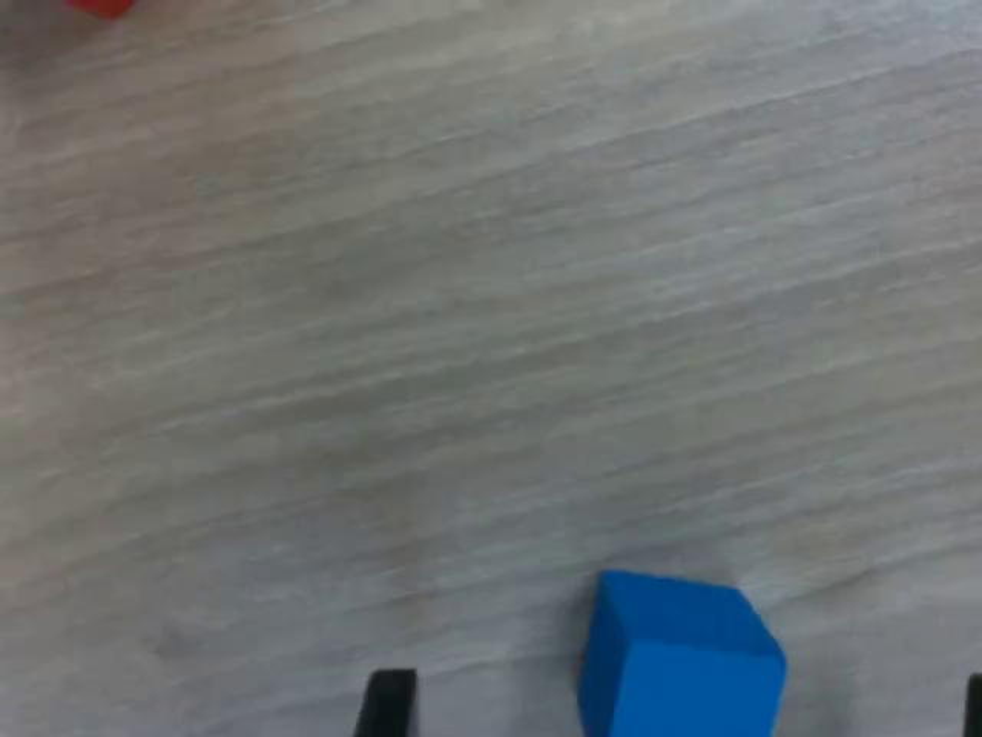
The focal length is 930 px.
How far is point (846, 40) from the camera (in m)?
0.145
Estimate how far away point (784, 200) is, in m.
0.151
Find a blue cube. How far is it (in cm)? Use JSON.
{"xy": [683, 660], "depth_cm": 14.2}
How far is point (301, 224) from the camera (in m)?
0.148
